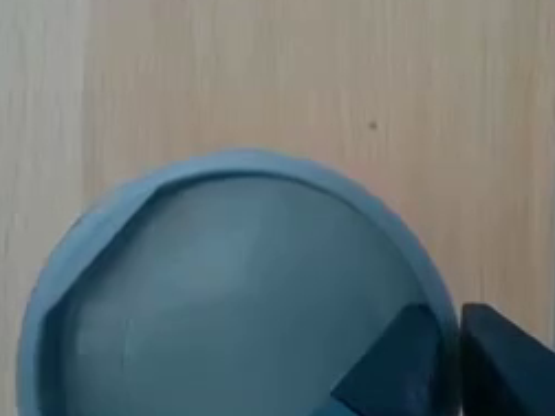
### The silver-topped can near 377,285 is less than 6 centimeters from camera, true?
nope

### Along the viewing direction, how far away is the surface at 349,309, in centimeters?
11.3 centimeters

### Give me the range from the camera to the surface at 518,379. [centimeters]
7.5 centimeters

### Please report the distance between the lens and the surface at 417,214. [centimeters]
16.1 centimeters

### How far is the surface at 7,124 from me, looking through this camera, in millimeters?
171 millimeters

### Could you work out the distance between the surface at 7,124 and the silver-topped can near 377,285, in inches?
4.0 inches

